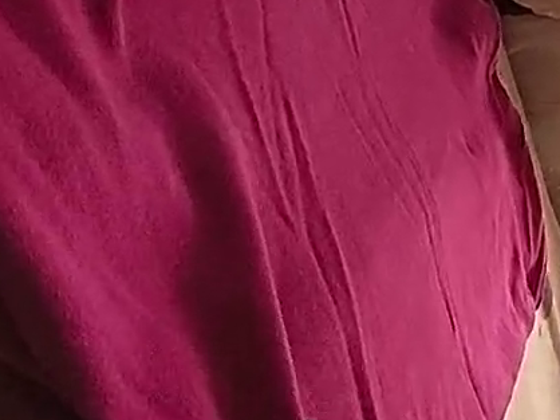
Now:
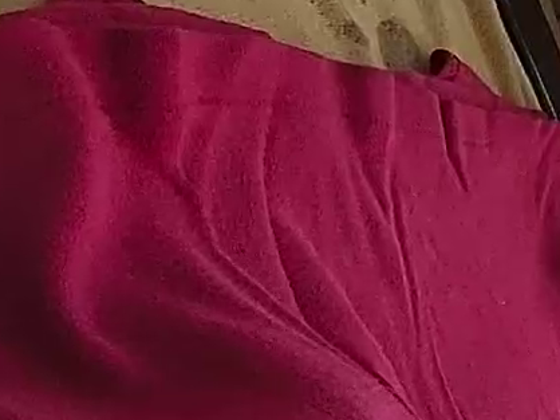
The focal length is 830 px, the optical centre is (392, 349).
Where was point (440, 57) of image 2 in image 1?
out of view
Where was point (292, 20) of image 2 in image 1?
out of view
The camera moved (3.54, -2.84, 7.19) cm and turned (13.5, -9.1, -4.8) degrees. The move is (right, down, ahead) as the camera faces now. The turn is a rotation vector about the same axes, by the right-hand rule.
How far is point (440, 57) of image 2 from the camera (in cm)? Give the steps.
Match in image 1: out of view, so can't triangulate
Depth by eye ≈ 30.0 cm
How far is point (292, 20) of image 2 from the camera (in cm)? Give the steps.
Match in image 1: out of view, so can't triangulate
Depth by eye ≈ 21.7 cm
